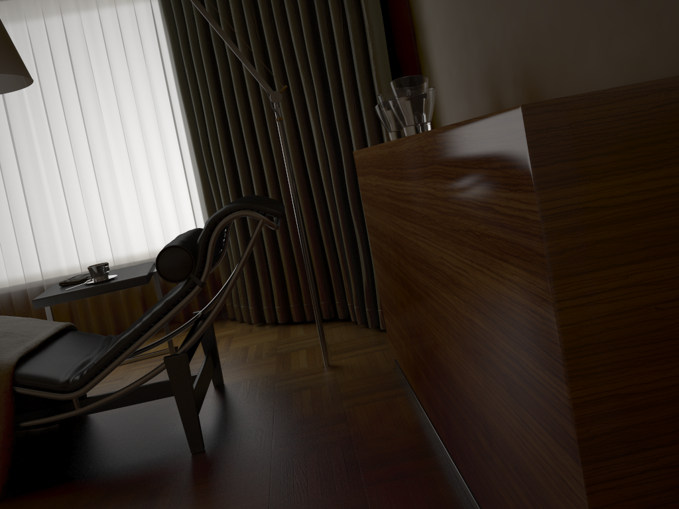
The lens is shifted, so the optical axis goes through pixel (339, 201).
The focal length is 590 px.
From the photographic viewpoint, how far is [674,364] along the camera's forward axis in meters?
0.69

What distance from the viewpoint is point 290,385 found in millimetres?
2417

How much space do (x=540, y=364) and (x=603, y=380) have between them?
0.09 m

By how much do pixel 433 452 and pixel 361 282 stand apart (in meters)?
1.38

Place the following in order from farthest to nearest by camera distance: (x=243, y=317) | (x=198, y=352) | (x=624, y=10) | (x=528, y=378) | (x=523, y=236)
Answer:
(x=243, y=317) > (x=198, y=352) > (x=624, y=10) > (x=528, y=378) > (x=523, y=236)

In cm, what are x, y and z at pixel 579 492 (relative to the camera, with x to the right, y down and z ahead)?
(29, 35, 71)

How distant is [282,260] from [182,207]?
34.0 inches

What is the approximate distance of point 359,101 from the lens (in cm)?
281

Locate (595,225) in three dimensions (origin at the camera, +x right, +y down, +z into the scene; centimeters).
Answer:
(29, 3, 67)

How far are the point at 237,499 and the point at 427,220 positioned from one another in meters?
1.00

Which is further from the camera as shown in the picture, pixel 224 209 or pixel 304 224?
pixel 304 224

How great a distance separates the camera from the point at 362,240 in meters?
2.89

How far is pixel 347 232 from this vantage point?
2.98 metres

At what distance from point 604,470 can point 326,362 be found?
6.34 ft

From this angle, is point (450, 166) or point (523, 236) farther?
point (450, 166)

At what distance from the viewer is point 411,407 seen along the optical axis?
6.57 ft

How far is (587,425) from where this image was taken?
68 centimetres

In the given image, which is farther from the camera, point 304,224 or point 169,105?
point 169,105

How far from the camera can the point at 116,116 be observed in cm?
368

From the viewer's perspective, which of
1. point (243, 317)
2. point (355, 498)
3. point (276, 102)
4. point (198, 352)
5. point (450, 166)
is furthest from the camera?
point (243, 317)

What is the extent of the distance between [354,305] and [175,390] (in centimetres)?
125

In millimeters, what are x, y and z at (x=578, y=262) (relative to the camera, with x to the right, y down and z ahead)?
(274, 70, 672)

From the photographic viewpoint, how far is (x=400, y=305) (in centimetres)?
186
